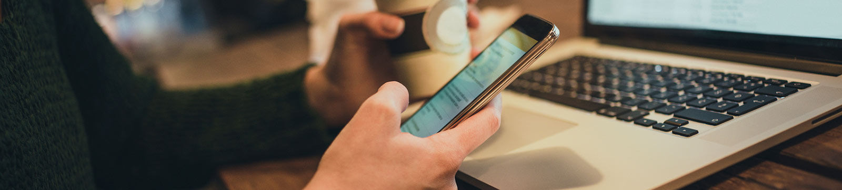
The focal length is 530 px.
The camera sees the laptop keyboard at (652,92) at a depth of 37.9 cm.
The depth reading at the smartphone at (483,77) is 30.6 cm.
